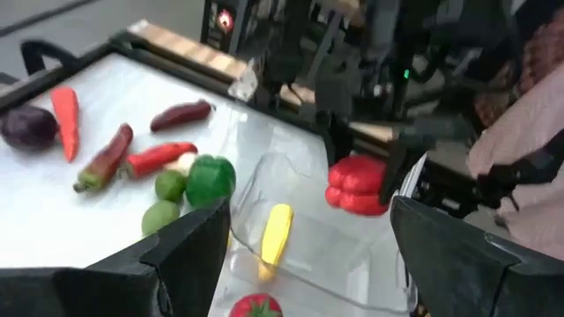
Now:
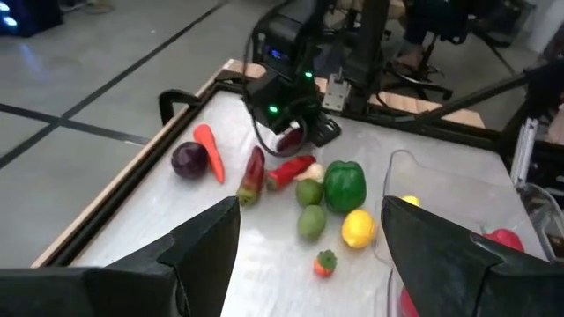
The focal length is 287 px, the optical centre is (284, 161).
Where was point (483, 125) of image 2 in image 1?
[390, 140]
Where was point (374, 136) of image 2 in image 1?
[275, 133]
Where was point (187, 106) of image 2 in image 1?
[59, 63]
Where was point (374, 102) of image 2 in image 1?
[287, 97]
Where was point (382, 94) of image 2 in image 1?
[300, 90]
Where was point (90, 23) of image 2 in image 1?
out of view
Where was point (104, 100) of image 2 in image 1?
[12, 41]
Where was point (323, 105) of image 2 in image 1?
[229, 90]
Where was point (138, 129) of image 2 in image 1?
hidden
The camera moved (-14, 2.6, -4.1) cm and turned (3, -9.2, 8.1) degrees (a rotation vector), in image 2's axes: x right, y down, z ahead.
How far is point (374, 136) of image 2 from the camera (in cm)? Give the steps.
Match in image 1: (275, 133)
Lens distortion: small
Corrected for the turn = (275, 133) rotated by (-3, 9.2, -8.1) degrees = (318, 146)
Disparity in x = 318 - 374 = -56 px
Pixels from centre = 318 - 284 = 34 px
Depth = (focal length * move right - pixels from centre * move ahead) / disparity = (287 * (-14) - 34 * (-4.1)) / (-56) = (-4018 - (-139.4)) / (-56) = -3878.6 / (-56) = 69.3 cm
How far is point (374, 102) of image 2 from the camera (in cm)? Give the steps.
Match in image 1: (287, 97)
Lens distortion: small
Corrected for the turn = (287, 97) rotated by (-3, 9.2, -8.1) degrees = (325, 109)
Disparity in x = 325 - 374 = -49 px
Pixels from centre = 325 - 284 = 41 px
Depth = (focal length * move right - pixels from centre * move ahead) / disparity = (287 * (-14) - 41 * (-4.1)) / (-49) = (-4018 - (-168.1)) / (-49) = -3849.9 / (-49) = 78.6 cm
